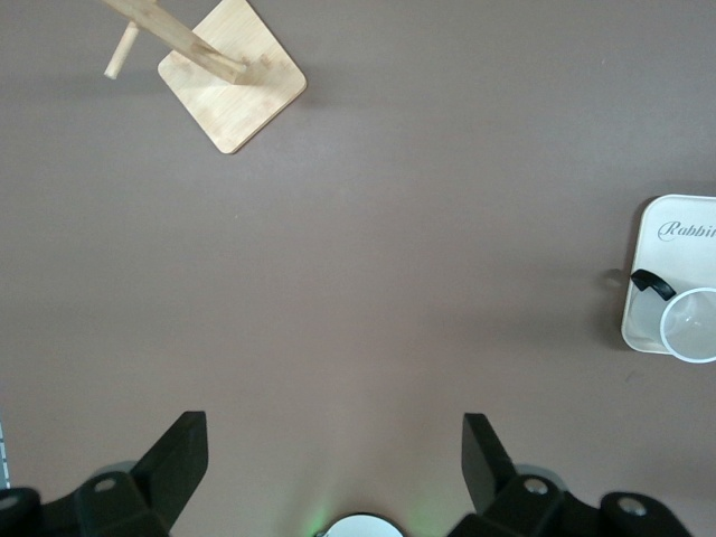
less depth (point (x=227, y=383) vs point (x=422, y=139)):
Point (x=422, y=139).
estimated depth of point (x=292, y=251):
652 mm.
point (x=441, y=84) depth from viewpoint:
591 mm.
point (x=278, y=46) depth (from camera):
596 mm.
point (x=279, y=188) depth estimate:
638 mm.
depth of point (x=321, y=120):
616 mm.
